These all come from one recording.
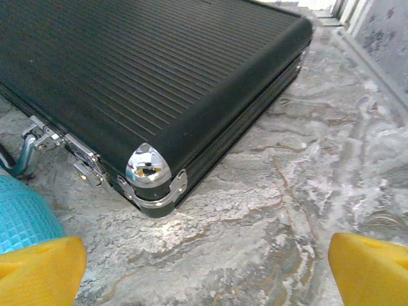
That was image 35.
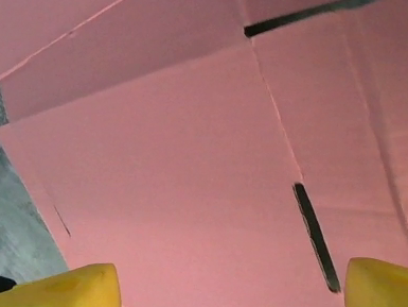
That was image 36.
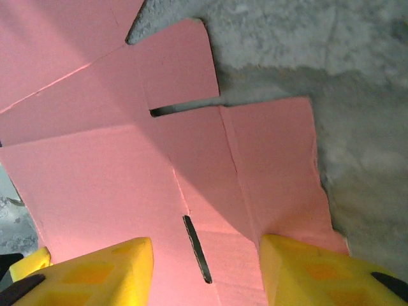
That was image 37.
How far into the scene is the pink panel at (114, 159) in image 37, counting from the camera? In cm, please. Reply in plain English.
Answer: The pink panel at (114, 159) in image 37 sits about 13.1 cm away.
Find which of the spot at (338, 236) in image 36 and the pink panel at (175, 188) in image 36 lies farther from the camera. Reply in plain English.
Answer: The pink panel at (175, 188) in image 36, it's more distant.
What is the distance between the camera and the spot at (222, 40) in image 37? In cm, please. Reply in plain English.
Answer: 6.8 cm from the camera.
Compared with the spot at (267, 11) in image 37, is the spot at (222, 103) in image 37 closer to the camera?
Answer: no
